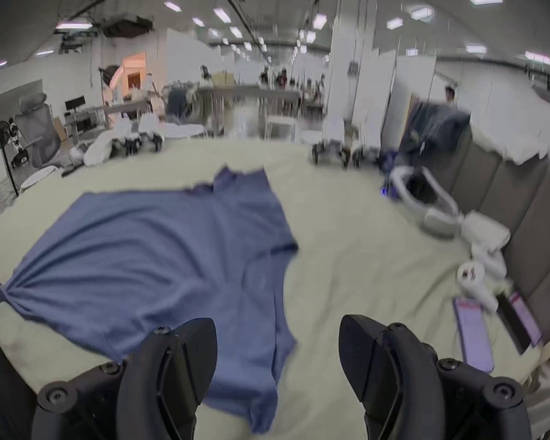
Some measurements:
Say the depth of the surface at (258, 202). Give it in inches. About 20.1 in from the camera.
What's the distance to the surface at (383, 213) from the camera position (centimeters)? I'd say 52.1 cm.
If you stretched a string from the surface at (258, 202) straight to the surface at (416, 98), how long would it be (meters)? approx 1.015 m
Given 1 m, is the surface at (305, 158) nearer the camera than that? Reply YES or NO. YES
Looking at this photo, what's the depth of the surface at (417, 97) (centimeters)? About 79.7 cm.
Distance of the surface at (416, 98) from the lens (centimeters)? It's roughly 79.4 cm from the lens.
